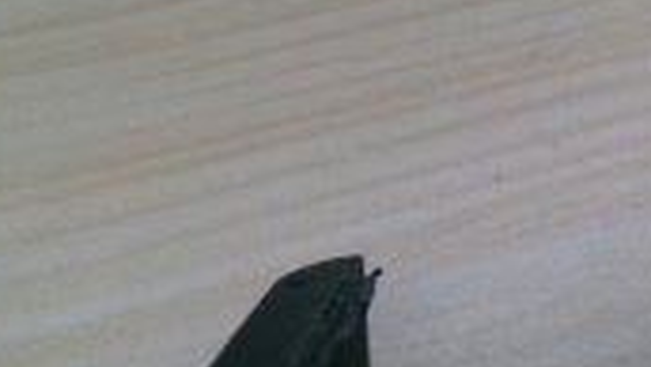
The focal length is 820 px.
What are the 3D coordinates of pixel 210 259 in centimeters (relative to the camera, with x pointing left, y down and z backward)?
(1.6, 1.2, -12.8)

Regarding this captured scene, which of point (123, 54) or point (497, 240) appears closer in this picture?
point (497, 240)

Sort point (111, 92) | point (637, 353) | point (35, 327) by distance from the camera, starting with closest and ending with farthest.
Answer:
point (637, 353) < point (35, 327) < point (111, 92)

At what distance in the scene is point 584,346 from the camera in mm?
108

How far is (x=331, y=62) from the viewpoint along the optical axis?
149 millimetres

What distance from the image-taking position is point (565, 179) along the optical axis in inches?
4.95

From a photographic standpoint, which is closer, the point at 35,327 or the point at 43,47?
the point at 35,327

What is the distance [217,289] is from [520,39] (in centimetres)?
6.8

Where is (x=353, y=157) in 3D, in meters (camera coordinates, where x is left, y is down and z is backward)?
(-0.005, -0.004, -0.136)

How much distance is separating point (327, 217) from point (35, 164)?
0.05 metres

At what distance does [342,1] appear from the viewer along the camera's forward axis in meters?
0.16

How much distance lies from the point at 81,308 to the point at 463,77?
0.07m

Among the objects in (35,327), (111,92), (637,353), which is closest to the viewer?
(637,353)

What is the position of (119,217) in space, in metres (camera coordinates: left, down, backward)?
(0.030, 0.006, -0.136)

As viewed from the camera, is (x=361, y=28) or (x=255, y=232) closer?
(x=255, y=232)

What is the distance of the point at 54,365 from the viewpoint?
122 mm

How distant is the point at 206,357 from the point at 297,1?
0.235 feet

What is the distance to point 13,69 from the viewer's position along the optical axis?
0.16 meters

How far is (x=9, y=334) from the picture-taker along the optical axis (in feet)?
0.41

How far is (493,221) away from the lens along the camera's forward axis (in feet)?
0.40

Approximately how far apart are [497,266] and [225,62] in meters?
0.06

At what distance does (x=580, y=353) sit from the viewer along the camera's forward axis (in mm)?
108
